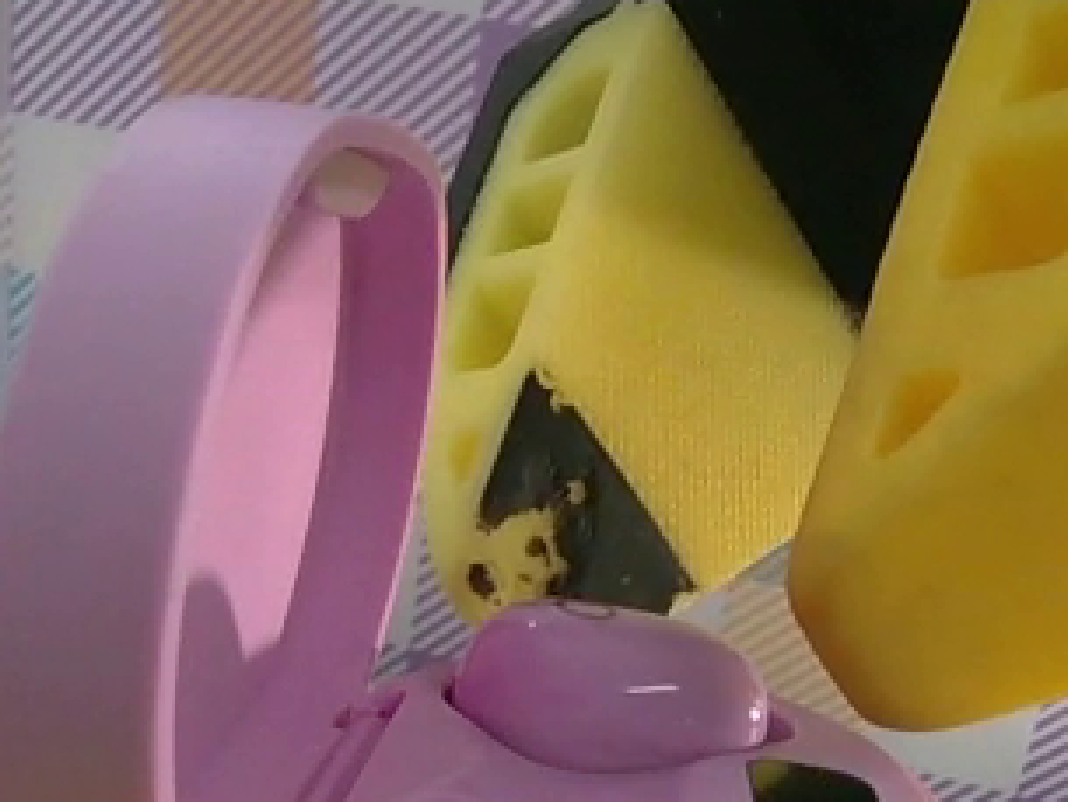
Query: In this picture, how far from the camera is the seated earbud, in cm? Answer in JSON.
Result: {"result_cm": 8.6}
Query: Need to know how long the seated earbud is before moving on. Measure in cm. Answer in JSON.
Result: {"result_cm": 2.0}
